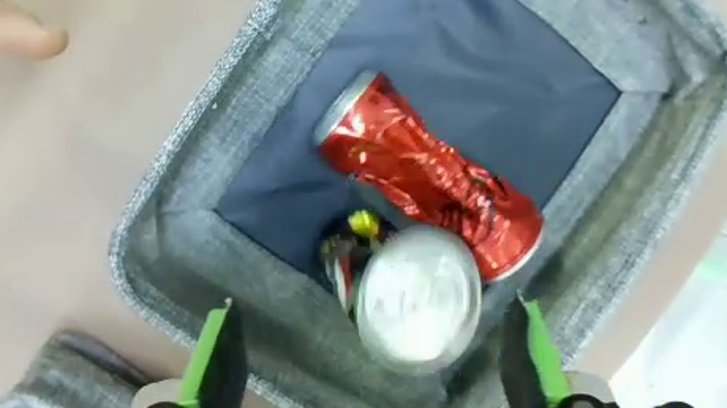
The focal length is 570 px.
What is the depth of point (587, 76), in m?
0.324
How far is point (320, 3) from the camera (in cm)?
30.2
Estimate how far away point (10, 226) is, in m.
0.319
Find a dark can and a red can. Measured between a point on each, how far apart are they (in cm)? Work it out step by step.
Dark can: at (405, 291), depth ≈ 21.6 cm
Red can: at (429, 177), depth ≈ 30.0 cm
Difference across the image ≈ 4.9 cm
Depth difference = 30.0 - 21.6 = 8.4 cm
Total distance = √(difference across the image² + depth difference²) = √(4.9² + 8.4²) = 9.7 cm
